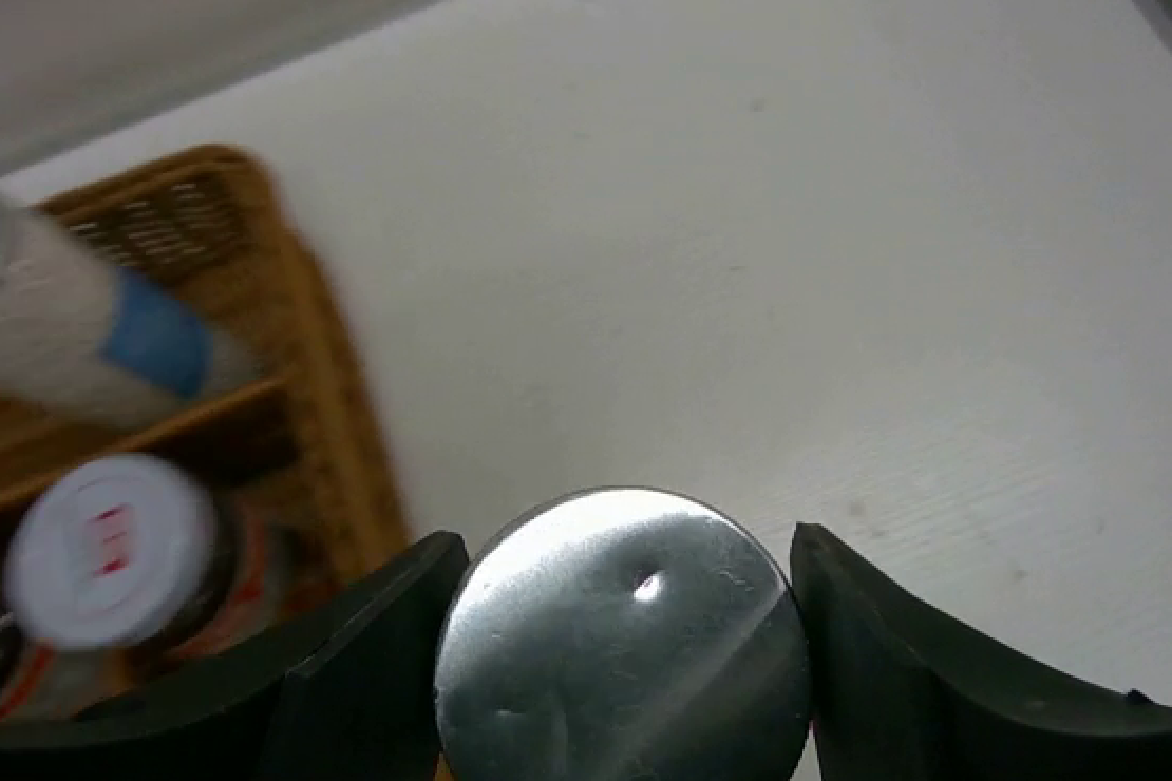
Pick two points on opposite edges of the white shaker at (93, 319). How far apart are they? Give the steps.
Actual size ≈ 5.6 cm
Opposite edges: (41, 404), (125, 270)
Apparent size = √((125 − 41)² + (404 − 270)²) = 158 px
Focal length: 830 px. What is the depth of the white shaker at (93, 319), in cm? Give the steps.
Depth = focal length × actual size / apparent size = 830 × 5.6 / 158 = 29.4 cm
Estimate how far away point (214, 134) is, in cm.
44.5
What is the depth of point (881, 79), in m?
0.402
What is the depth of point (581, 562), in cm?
11.7
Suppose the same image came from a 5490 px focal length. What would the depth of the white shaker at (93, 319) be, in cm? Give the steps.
Depth = focal length × actual size / apparent size = 5490 × 5.6 / 158 = 194.6 cm
